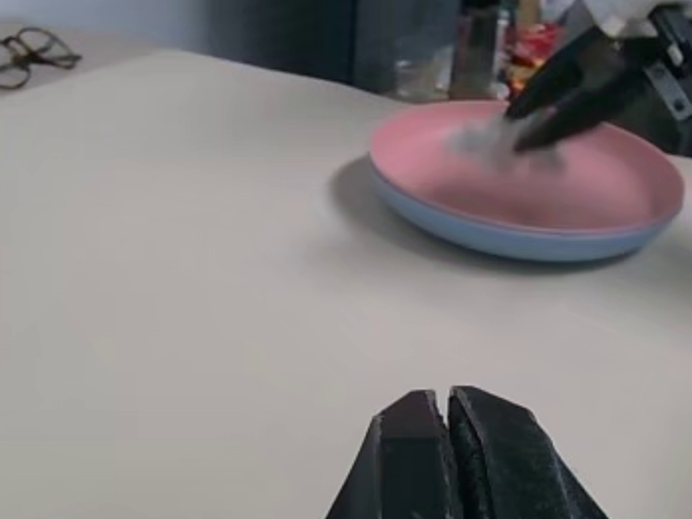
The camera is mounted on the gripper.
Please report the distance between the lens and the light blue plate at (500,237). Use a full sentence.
The light blue plate at (500,237) appears at a camera distance of 0.399 meters.
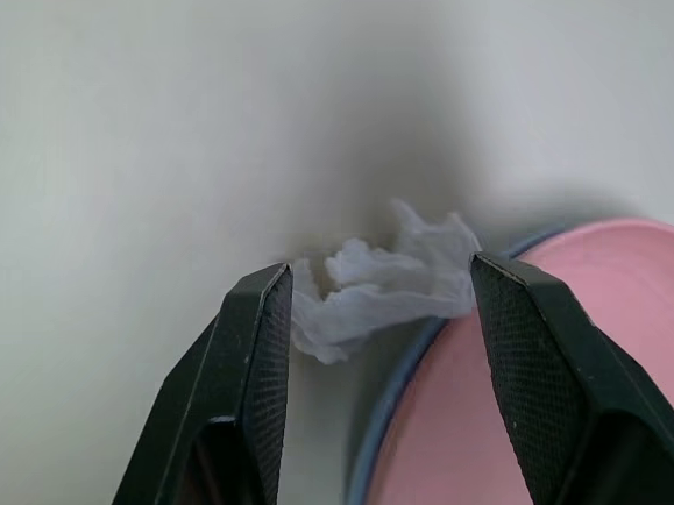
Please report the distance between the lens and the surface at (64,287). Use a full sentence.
The surface at (64,287) appears at a camera distance of 0.109 meters.
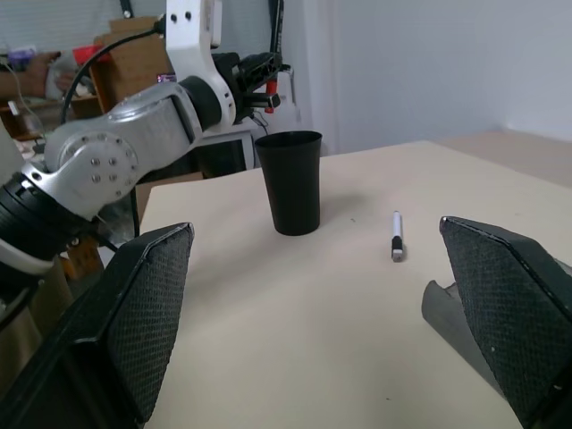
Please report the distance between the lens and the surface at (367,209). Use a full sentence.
The surface at (367,209) appears at a camera distance of 0.458 meters.
